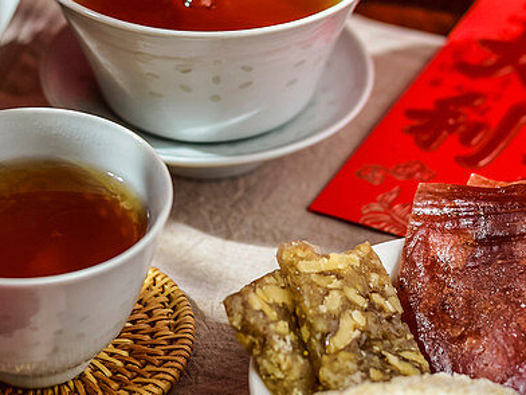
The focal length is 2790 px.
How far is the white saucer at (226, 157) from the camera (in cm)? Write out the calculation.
Opposite edges: (42, 92), (371, 92)
Real span ≈ 10.4 cm
Span in the image = 371 - 42 = 329 px
Distance = focal length · real span / span in the image = 2790 · 10.4 / 329 = 88.2 cm
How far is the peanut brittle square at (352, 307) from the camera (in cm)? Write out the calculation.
Opposite edges: (296, 242), (348, 388)
Real span ≈ 4.3 cm
Span in the image = √((348 - 296)² + (388 - 242)²) = 155 px
Distance = focal length · real span / span in the image = 2790 · 4.3 / 155 = 77.4 cm
